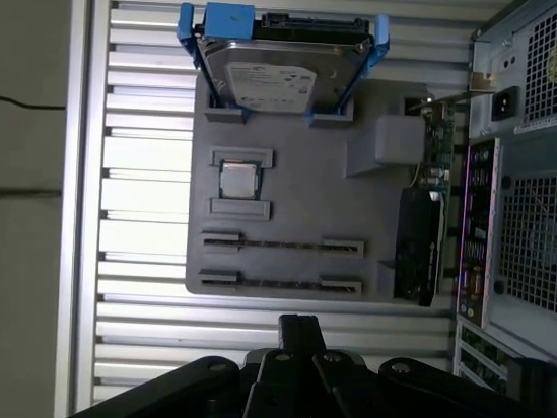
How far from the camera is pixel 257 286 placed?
14.57 inches

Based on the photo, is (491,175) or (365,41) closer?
(365,41)

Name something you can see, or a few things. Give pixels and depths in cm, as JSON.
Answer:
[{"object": "small square chip", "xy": [239, 178], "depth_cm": 36.1}, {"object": "grey holder", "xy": [291, 165], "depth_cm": 37.0}, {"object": "ram", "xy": [280, 247], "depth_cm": 37.0}]

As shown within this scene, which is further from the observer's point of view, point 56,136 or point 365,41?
point 56,136

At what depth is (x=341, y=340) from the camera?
0.381m

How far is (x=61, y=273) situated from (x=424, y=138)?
0.336 m

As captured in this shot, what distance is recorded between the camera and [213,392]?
0.330 feet

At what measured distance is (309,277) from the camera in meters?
0.372

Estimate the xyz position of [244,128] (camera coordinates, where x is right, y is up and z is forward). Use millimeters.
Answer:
(-32, 74, 367)

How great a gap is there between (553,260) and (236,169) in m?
0.246

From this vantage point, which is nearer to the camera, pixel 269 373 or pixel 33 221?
pixel 269 373

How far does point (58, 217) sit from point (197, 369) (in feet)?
3.942

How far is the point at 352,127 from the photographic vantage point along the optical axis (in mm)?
371

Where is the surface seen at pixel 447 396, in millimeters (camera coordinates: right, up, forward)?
(40, -44, 95)

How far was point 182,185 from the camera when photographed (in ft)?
1.226

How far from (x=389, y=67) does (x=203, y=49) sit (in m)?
0.210

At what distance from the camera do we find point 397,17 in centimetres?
37.8

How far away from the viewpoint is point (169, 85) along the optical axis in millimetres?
372
